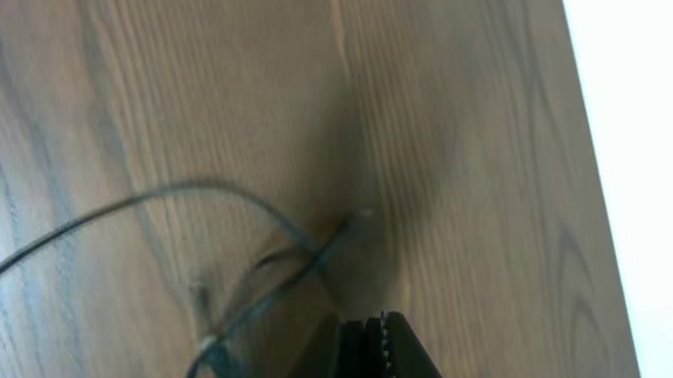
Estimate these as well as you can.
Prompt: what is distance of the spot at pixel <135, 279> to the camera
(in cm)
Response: The spot at pixel <135, 279> is at a depth of 31.5 cm.

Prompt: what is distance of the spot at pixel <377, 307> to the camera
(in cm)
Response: The spot at pixel <377, 307> is at a depth of 40.3 cm.

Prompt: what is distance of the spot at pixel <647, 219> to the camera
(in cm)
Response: The spot at pixel <647, 219> is at a depth of 53.6 cm.

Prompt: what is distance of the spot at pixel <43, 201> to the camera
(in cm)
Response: The spot at pixel <43, 201> is at a depth of 29.3 cm.

